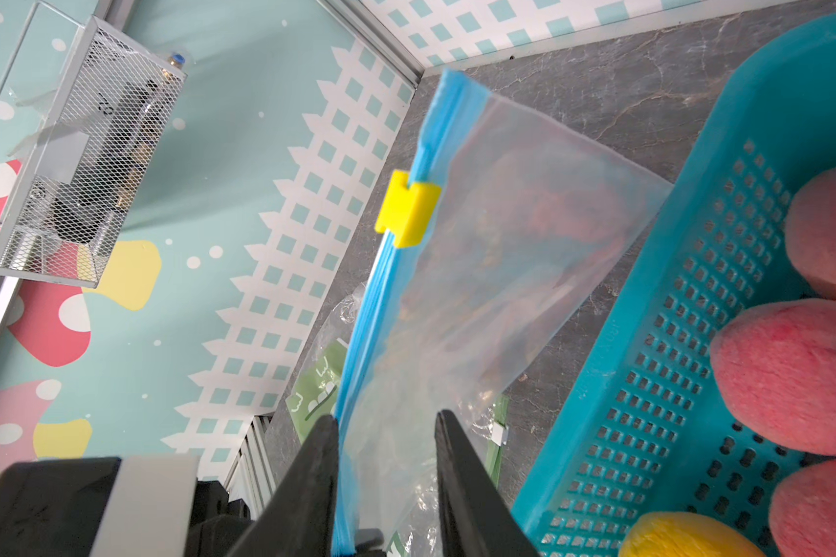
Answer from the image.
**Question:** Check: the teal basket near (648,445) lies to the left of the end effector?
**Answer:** no

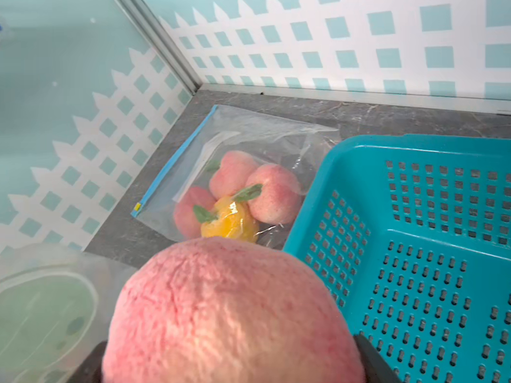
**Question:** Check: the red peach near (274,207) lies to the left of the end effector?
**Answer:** no

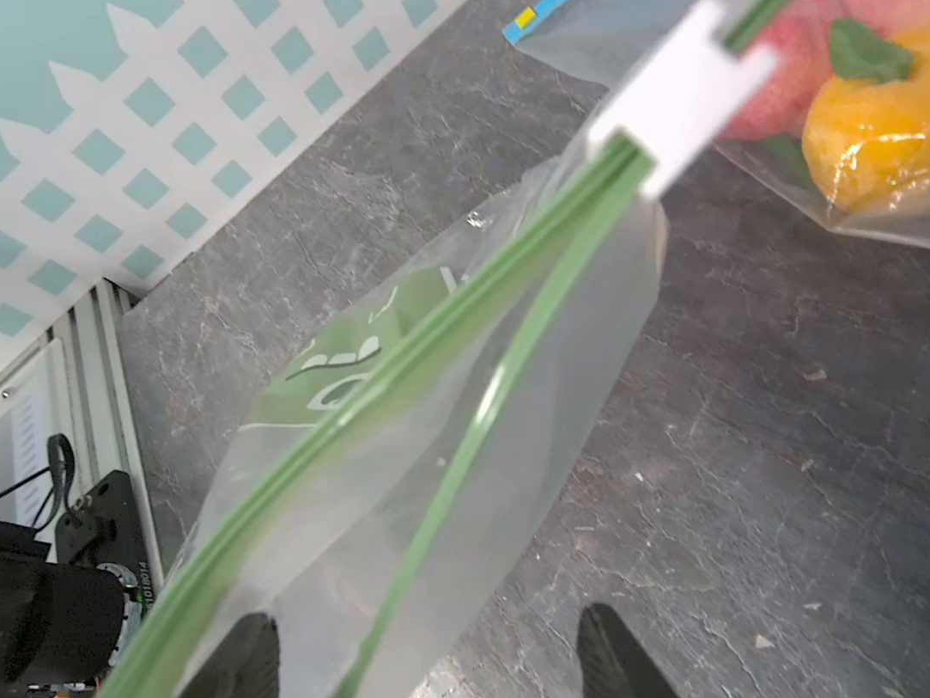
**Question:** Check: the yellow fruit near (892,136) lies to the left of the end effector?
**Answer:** no

